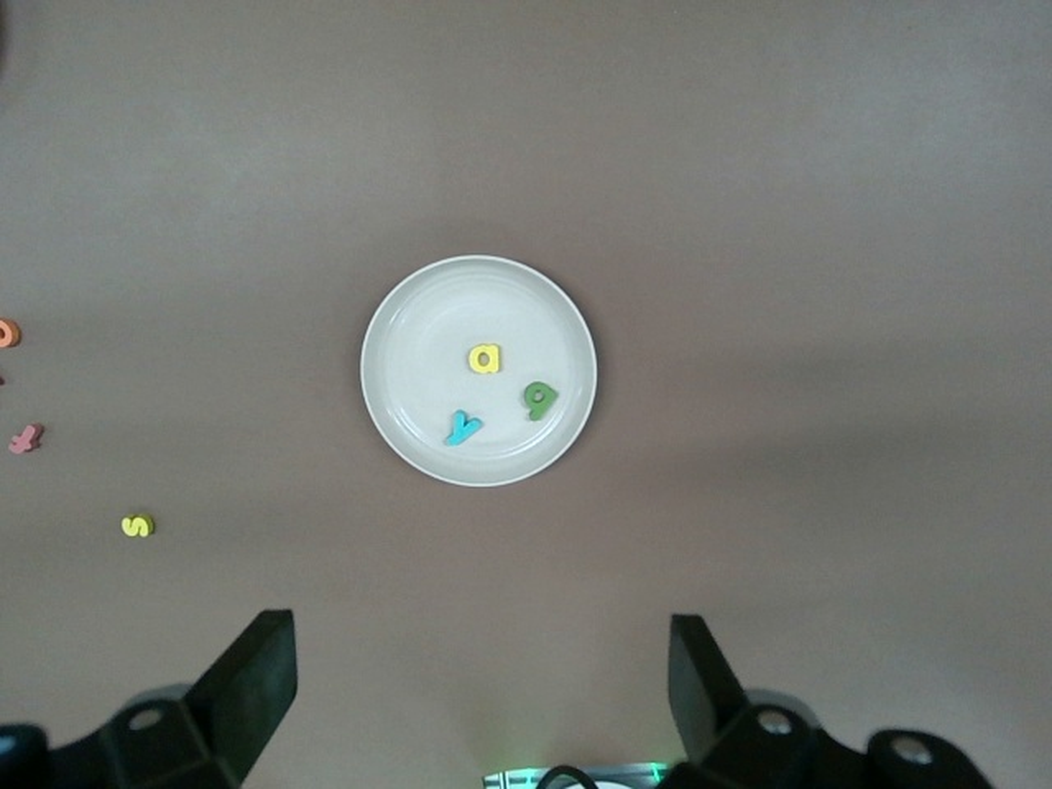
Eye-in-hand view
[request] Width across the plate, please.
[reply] Just about 19.9 cm.
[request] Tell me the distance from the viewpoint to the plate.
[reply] Maybe 55.5 cm.
